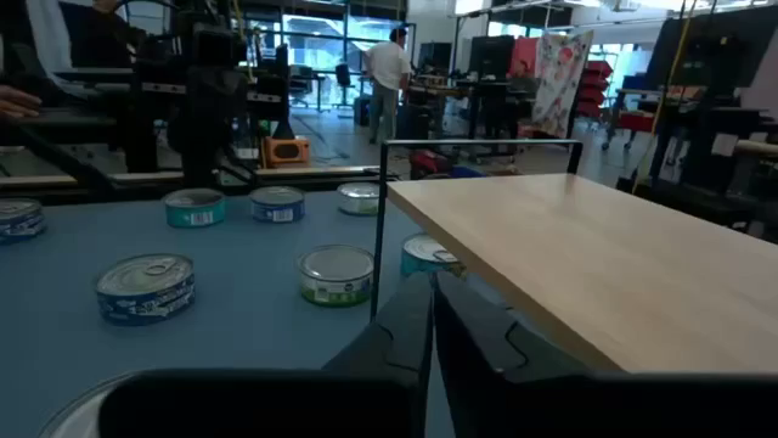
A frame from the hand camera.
(1) Would a 40 cm advance of the TCP along its approach vector fall short of the blue-sided tin near (144, 287)? (yes/no)
Solution: no
(2) gripper to the blue-sided tin near (144, 287): go left or go right? Reply in plain English.
Solution: It's left for the blue-sided tin near (144, 287).
